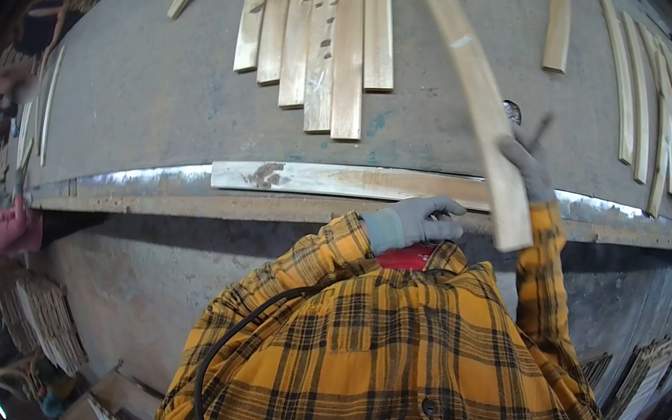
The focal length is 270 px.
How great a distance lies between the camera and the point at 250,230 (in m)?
1.413

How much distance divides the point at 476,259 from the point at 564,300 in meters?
1.098

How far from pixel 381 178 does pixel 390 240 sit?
6.38 inches

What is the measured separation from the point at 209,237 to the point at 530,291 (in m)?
1.490

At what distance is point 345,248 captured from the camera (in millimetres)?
306

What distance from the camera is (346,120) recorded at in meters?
0.435

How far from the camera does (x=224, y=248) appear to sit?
4.658ft

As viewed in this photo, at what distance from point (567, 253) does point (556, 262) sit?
1.244 meters

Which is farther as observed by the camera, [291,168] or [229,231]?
[229,231]

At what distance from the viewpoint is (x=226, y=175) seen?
47.3 centimetres

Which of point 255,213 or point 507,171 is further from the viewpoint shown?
point 255,213

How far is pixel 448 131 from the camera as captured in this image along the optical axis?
0.427 m

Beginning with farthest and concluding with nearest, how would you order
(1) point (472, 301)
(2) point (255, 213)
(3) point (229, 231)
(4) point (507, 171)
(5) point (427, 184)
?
(3) point (229, 231)
(2) point (255, 213)
(5) point (427, 184)
(4) point (507, 171)
(1) point (472, 301)

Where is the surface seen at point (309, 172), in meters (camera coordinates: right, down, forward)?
(-0.045, -0.064, 0.453)

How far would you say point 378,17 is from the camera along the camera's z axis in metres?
0.402

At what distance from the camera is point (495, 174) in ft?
0.916

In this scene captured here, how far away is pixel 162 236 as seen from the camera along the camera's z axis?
1.485 m

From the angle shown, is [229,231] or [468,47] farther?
[229,231]

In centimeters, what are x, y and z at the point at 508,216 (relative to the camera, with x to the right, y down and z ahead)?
(20.6, 0.5, 27.2)

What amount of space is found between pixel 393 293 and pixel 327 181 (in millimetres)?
275

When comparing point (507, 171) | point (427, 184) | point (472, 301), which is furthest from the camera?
point (427, 184)

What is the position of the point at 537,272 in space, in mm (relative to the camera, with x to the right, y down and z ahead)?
(273, 81, 281)

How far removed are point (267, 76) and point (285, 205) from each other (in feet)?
0.821
